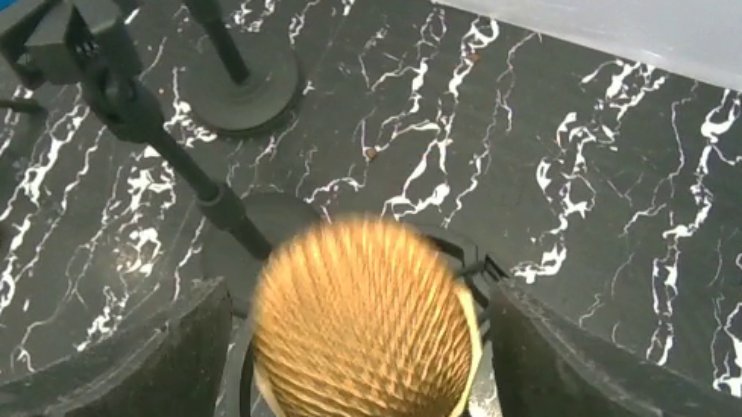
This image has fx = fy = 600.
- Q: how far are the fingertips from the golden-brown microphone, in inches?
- 1.5 in
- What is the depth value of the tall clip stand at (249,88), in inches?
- 21.2 in
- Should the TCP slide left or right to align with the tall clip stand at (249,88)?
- Left
